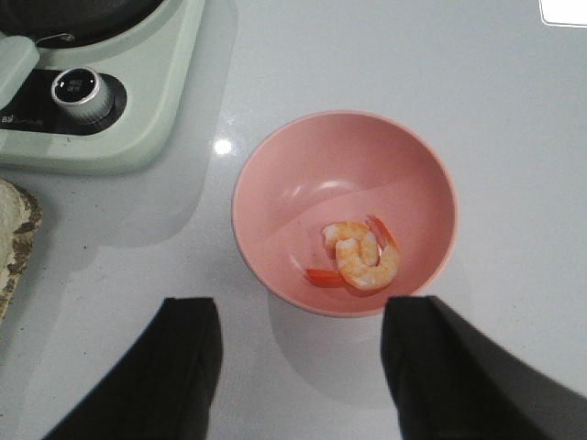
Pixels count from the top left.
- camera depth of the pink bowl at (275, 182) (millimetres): 307
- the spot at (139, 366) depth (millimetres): 86
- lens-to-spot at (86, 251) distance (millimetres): 332
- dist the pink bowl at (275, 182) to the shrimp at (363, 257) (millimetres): 77
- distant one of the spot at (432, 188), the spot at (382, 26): spot at (382, 26)
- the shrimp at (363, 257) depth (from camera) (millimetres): 299
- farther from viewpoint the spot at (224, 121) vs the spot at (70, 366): spot at (224, 121)
